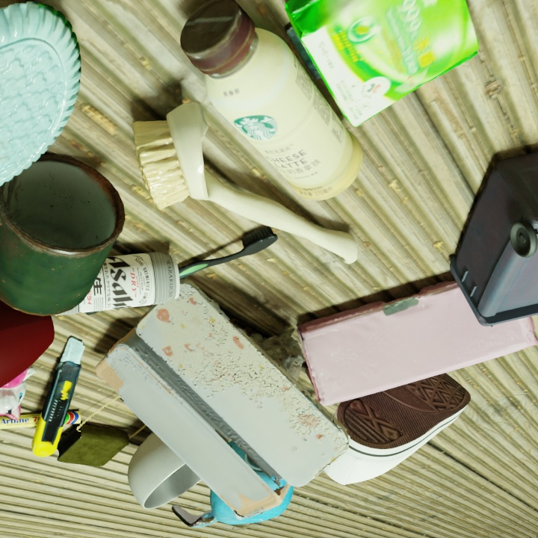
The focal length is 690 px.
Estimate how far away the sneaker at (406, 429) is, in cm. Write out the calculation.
Edge pixels: (326, 474), (468, 392)
Actual size across the view ≈ 19.0 cm
Apparent size = √((468 − 326)² + (474 − 392)²) = 164 px
Distance = focal length × actual size / apparent size = 690 × 19.0 / 164 = 79.9 cm
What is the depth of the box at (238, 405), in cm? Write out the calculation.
Edge pixels: (118, 339), (280, 503)
Actual size across the view ≈ 21.6 cm
Apparent size = √((280 − 118)² + (503 − 339)²) = 231 px
Distance = focal length × actual size / apparent size = 690 × 21.6 / 231 = 64.5 cm
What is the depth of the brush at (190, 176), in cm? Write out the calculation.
Edge pixels: (174, 108), (353, 263)
Actual size across the view ≈ 18.1 cm
Apparent size = √((353 − 174)² + (263 − 108)²) = 237 px
Distance = focal length × actual size / apparent size = 690 × 18.1 / 237 = 52.7 cm
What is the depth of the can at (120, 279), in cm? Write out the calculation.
Edge pixels: (65, 311), (173, 298)
Actual size across the view ≈ 8.9 cm
Apparent size = √((173 − 65)² + (311 − 298)²) = 109 px
Distance = focal length × actual size / apparent size = 690 × 8.9 / 109 = 56.3 cm
